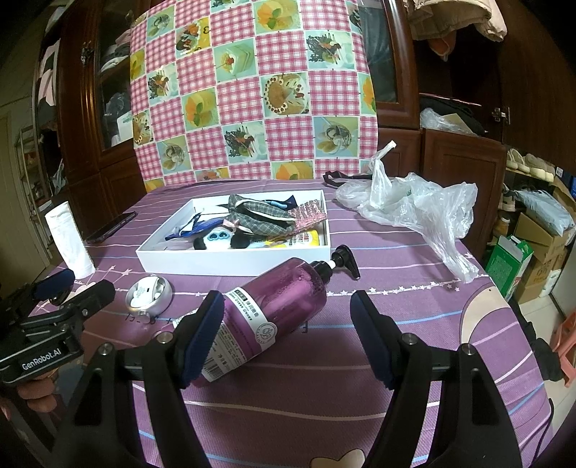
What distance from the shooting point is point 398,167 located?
550mm

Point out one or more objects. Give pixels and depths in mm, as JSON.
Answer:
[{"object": "tin", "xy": [149, 293], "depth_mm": 215}, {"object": "black-and-white plush", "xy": [220, 239], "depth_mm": 266}, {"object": "purple pump bottle", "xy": [266, 317], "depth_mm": 151}, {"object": "grey plaid cloth", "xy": [263, 216], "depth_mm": 277}, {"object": "white shallow box", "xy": [230, 265], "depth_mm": 254}, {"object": "crumpled plastic bag", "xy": [421, 205], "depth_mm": 244}]

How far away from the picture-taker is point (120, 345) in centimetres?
16.9

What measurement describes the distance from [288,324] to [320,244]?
0.481 feet

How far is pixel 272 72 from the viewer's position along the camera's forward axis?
1.457ft

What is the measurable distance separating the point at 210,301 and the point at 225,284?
161 mm

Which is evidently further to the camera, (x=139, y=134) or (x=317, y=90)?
(x=139, y=134)

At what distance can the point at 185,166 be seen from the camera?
62.5 cm

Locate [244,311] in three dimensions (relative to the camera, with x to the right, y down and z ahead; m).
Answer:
(-0.028, 0.052, 0.148)

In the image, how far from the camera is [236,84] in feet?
1.55

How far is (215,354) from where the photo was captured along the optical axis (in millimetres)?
127

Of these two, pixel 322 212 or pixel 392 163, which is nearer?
pixel 322 212

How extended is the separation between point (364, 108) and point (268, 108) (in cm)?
24.9

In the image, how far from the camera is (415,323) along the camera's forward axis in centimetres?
17.1

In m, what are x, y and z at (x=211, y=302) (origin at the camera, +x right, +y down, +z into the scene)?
(-0.035, 0.031, 0.098)

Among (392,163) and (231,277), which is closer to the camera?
(231,277)

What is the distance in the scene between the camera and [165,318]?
0.21m

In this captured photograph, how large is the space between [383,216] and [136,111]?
783 mm
